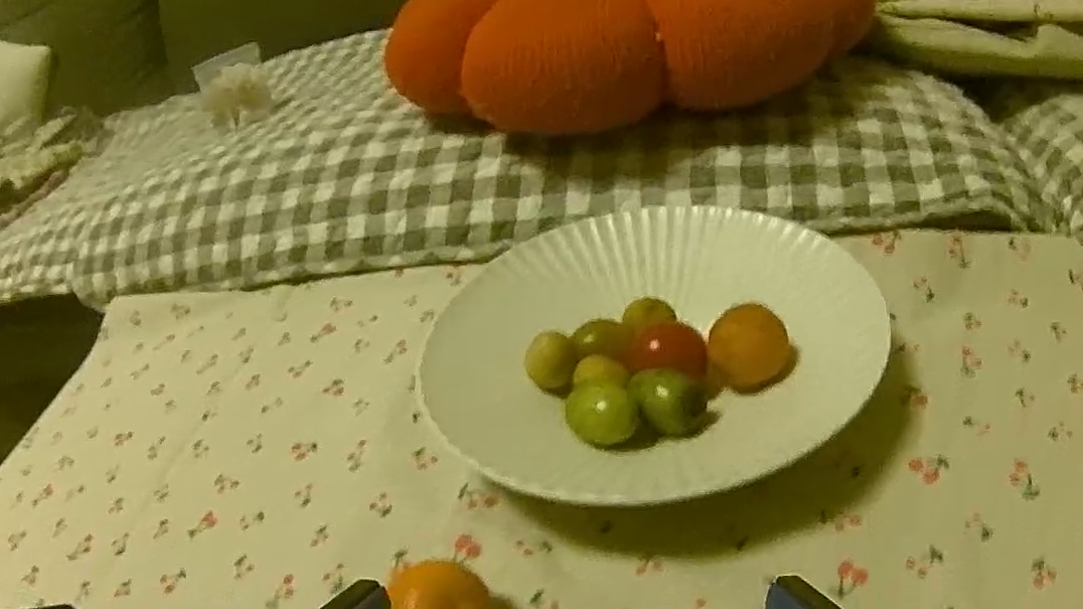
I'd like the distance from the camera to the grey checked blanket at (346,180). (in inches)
19.5 inches
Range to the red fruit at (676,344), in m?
0.332 meters
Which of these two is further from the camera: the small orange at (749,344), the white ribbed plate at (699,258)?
the white ribbed plate
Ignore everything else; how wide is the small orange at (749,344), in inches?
1.4 inches
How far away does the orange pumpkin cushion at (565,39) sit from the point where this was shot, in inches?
15.9 inches
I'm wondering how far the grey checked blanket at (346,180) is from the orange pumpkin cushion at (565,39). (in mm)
189 millimeters
